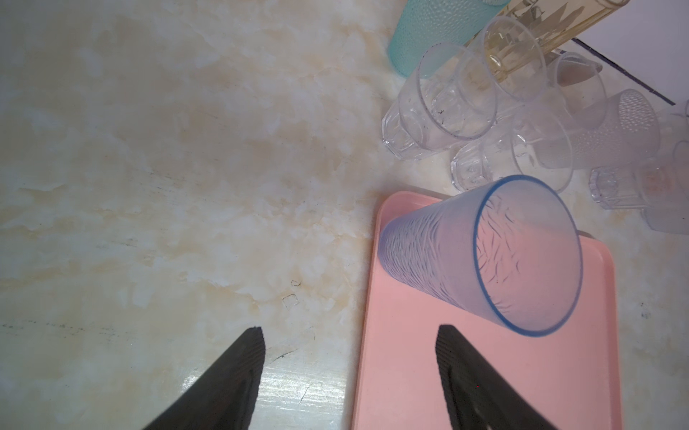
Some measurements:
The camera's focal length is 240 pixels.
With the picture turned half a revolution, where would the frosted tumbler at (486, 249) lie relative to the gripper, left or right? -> Left.
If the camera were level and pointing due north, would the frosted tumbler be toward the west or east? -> East.
